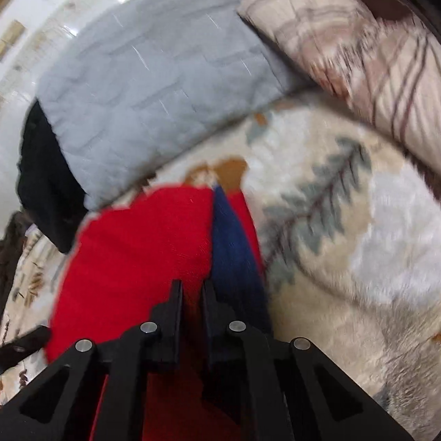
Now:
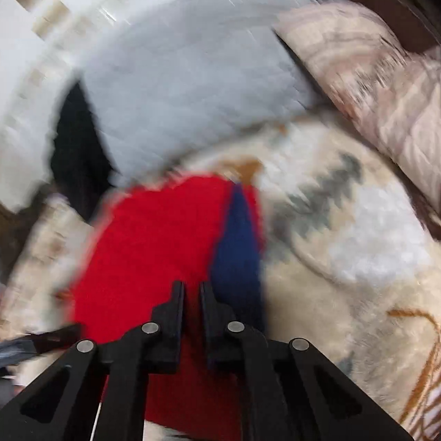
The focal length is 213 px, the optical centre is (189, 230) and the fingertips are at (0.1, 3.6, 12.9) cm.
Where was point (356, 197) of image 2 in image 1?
[366, 188]
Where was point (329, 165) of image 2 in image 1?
[324, 152]
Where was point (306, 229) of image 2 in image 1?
[312, 236]
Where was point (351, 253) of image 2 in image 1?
[378, 263]
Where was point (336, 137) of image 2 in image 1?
[326, 119]
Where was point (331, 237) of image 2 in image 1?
[346, 244]
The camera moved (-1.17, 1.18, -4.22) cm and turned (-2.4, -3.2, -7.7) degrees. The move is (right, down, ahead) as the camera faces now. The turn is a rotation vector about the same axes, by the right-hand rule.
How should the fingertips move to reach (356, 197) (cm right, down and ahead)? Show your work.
Same point in image 1: (366, 188)
Lens distortion: too large to triangulate
Depth ≈ 13.9 cm
Right of the camera ≈ 14.3 cm
Down from the camera ≈ -2.8 cm
Offset = (right, down, depth) - fingertips = (14.3, -2.8, 13.9) - (0.1, 3.6, 12.9) = (14.2, -6.4, 1.0) cm
Between the fingers? no
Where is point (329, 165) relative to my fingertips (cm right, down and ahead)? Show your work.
Same point in image 1: (324, 152)
Lens distortion: significant, but it mostly cancels in the depth
Corrected for the turn = (324, 152) rotated by (2.4, 3.2, 7.7) degrees = (354, 159)
Disparity in x = 354 - 329 = 25 px
Pixels from centre = 354 - 189 = 165 px
Depth = (focal length * move right - pixels from centre * move ahead) / disparity = (213 * (-1.17) - 165 * (-4.22)) / 25 = (-249.21 - (-696.3)) / 25 = 447.09 / 25 = 17.9 cm
Right of the camera ≈ 14.6 cm
Down from the camera ≈ -6.7 cm
Offset = (right, down, depth) - fingertips = (14.6, -6.7, 17.9) - (0.1, 3.6, 12.9) = (14.5, -10.3, 5.0) cm
Between the fingers? no
